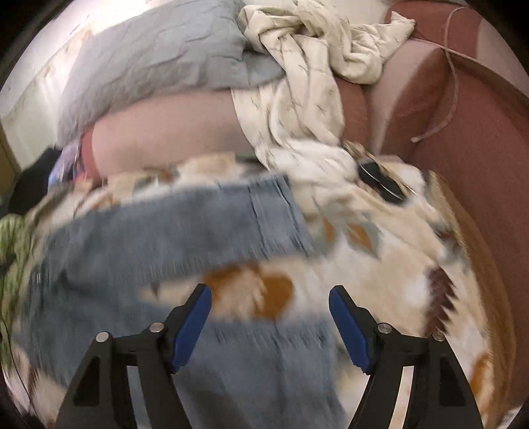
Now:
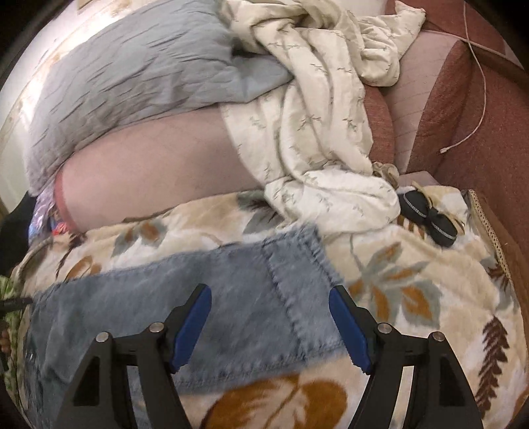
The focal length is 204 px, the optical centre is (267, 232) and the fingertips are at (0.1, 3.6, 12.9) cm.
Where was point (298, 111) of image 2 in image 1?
[286, 97]
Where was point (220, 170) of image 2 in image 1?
[225, 135]
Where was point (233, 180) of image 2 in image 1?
[234, 143]
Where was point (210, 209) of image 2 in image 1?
[214, 161]
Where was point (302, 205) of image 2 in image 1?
[280, 161]
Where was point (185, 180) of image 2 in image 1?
[198, 141]
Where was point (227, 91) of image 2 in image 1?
[236, 79]
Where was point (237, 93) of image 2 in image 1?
[244, 82]
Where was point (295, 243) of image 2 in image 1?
[271, 185]
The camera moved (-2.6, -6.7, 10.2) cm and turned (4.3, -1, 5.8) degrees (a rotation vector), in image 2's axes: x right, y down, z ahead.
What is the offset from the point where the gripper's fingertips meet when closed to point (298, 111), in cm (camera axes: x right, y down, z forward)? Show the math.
In image 1: (286, 97)
Lens distortion: too large to triangulate
Depth ≈ 24.1 cm
Right of the camera ≈ 4.2 cm
Down from the camera ≈ -16.7 cm
Offset = (right, down, depth) − fingertips = (4.2, -16.7, 24.1) − (0.1, 3.6, 12.9) = (4.1, -20.3, 11.2) cm
Is that point where the fingertips would close? no
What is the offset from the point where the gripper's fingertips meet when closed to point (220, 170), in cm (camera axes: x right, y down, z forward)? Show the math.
In image 1: (225, 135)
Lens distortion: too large to triangulate
Depth ≈ 30.1 cm
Right of the camera ≈ -7.4 cm
Down from the camera ≈ -9.7 cm
Offset = (right, down, depth) − fingertips = (-7.4, -9.7, 30.1) − (0.1, 3.6, 12.9) = (-7.5, -13.3, 17.2) cm
Is that point where the fingertips would close? no
